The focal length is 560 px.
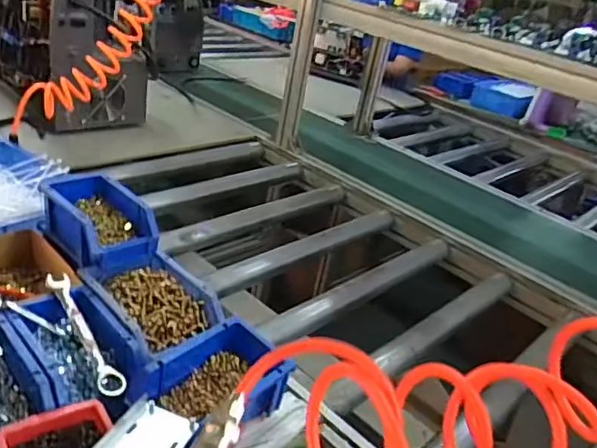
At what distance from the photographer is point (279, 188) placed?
1.589 meters

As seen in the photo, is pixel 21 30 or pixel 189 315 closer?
pixel 189 315

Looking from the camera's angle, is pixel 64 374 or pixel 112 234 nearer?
pixel 64 374

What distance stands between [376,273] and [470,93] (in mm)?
1603

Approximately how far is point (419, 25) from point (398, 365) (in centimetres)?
78.5

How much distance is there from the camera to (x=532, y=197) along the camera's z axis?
5.537 feet

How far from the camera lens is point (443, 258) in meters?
1.285

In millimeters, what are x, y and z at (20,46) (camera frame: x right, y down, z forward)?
(-751, -479, 1495)

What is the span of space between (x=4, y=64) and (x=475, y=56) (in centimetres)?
123.2

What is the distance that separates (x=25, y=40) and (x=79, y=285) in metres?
1.014

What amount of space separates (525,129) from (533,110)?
0.275 ft

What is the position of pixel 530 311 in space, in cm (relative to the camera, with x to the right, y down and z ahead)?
(47.2, 17.8, 115.9)

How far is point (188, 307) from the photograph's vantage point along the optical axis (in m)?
0.717

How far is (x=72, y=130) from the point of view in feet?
4.469

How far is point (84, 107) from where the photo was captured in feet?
4.442

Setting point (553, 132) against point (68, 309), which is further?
point (553, 132)

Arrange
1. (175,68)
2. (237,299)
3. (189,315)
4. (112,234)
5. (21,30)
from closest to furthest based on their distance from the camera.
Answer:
1. (189,315)
2. (112,234)
3. (237,299)
4. (21,30)
5. (175,68)

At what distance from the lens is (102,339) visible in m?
0.657

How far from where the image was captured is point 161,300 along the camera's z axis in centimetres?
71.2

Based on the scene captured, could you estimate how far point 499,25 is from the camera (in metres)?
1.193

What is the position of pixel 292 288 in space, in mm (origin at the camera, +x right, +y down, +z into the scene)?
(-22, 224, 1965)

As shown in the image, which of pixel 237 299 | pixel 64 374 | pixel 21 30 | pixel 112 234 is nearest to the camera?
pixel 64 374

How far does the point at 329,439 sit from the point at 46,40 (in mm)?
1142
